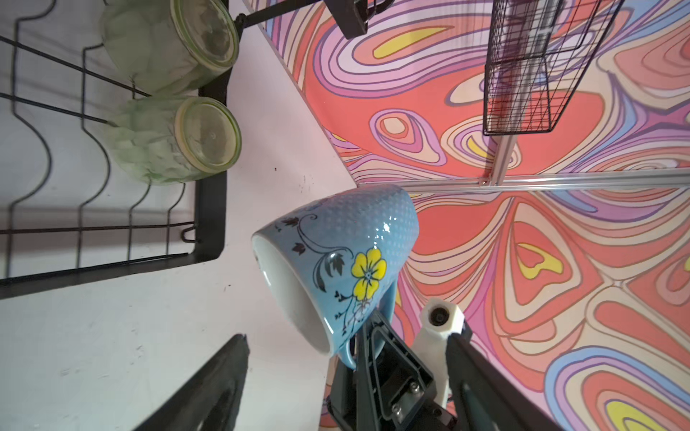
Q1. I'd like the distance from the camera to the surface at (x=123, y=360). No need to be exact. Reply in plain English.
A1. From the viewpoint of this photo, the surface at (x=123, y=360) is 25 centimeters away.

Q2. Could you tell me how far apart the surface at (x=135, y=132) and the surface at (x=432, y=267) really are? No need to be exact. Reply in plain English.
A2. The real-world distance between the surface at (x=135, y=132) and the surface at (x=432, y=267) is approximately 72 centimeters.

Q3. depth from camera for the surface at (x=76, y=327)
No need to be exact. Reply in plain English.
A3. Relative to the camera, the surface at (x=76, y=327) sits at a depth of 22 centimeters.

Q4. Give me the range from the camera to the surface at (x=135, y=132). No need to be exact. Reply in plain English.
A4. The camera is separated from the surface at (x=135, y=132) by 21 centimeters.

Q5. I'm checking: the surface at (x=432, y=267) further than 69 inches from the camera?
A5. no

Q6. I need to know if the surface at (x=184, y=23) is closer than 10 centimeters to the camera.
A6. no

